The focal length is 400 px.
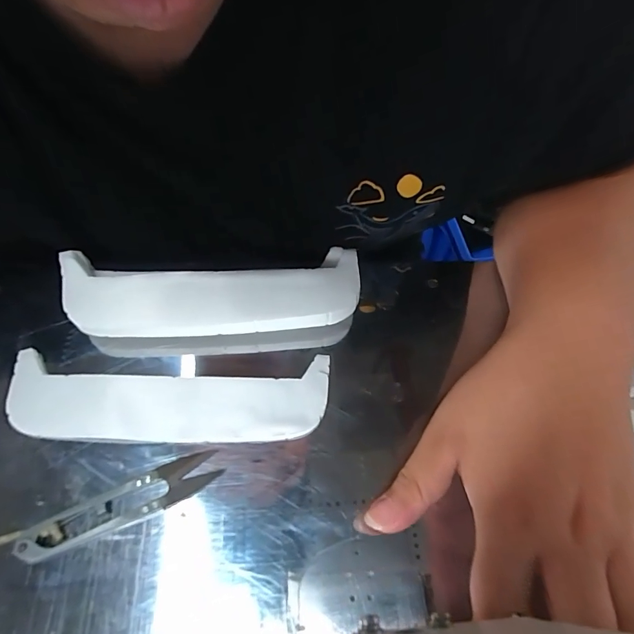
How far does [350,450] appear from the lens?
0.801 ft

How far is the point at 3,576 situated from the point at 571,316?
321 millimetres

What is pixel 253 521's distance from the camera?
221 millimetres

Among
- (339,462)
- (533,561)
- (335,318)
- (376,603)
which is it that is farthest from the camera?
(335,318)

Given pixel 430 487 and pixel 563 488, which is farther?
pixel 430 487

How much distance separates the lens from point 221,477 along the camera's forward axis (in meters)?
0.23

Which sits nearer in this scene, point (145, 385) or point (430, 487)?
point (430, 487)

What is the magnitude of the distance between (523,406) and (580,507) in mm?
49

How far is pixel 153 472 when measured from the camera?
8.97 inches

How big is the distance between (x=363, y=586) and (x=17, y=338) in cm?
26.3

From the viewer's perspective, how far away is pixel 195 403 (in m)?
0.24

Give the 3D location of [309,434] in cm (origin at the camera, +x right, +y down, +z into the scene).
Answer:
(-0.5, 7.3, 24.5)

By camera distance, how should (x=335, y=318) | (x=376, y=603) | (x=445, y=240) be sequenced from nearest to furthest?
(x=376, y=603)
(x=335, y=318)
(x=445, y=240)

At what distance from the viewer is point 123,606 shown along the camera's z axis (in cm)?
19.7

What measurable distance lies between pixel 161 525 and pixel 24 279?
0.21 m

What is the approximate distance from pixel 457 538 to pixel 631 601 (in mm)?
89

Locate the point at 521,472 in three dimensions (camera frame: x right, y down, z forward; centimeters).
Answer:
(9.2, 7.0, 17.9)

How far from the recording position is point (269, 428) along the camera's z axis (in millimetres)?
241

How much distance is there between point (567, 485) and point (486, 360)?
66mm

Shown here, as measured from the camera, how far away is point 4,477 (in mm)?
223

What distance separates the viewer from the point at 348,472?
23.7 centimetres

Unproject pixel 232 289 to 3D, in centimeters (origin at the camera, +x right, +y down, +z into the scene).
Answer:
(-5.6, -1.8, 26.2)

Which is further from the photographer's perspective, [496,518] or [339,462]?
[339,462]
